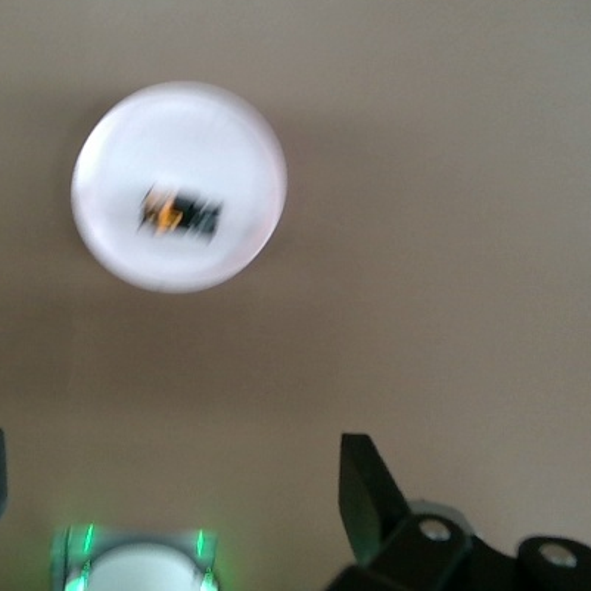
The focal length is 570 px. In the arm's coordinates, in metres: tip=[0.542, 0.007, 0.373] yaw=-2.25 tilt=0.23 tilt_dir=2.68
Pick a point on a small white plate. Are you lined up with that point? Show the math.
Small white plate: at (187, 142)
Spot straight below the gripper: (177, 166)
Error right in the picture ≈ 0.011 m
Error up in the picture ≈ 0.022 m
Picture right, in the arm's axes = (cos(yaw), sin(yaw)) = (cos(-2.25), sin(-2.25)) = (-0.628, -0.778)
Picture up, in the arm's axes = (-sin(yaw), cos(yaw)) = (0.778, -0.628)
Move = error right * picture right + error up * picture up = 0.011 * (-0.628, -0.778) + 0.022 * (0.778, -0.628) = (0.010, -0.022) m
New position = tip + move = (0.542, 0.007) + (0.010, -0.022) = (0.552, -0.015) m
Length of the move = sqrt(0.010^2 + (-0.022)^2) = 0.024 m
Lined up (within 0.02 m)? 0.024 >= 0.02, so no
